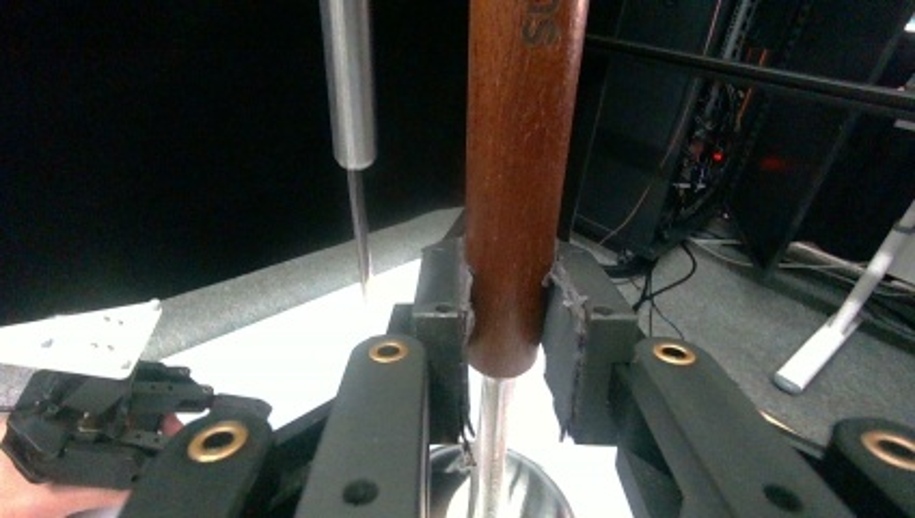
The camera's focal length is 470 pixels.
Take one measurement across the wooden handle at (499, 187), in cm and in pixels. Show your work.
True span ≈ 1.7 cm
Edge pixels: (467, 186), (559, 189)
Span in pixels = sqrt((559 - 467)^2 + (189 - 186)^2) = 92 px
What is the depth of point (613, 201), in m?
1.654
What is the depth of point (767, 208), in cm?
158.1
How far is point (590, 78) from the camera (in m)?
1.247
